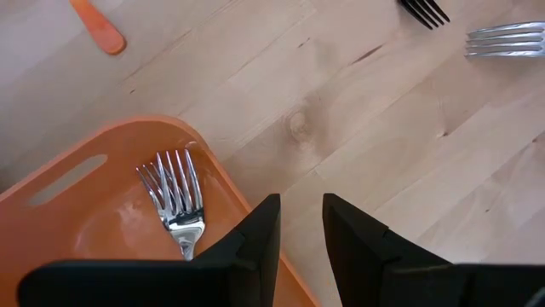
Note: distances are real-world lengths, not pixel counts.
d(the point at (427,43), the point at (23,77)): 12 inches
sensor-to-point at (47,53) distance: 8 inches
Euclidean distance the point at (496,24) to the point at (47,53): 14 inches
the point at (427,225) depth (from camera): 9 inches
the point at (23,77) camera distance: 8 inches
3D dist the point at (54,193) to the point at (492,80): 13 inches
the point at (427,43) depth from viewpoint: 9 inches
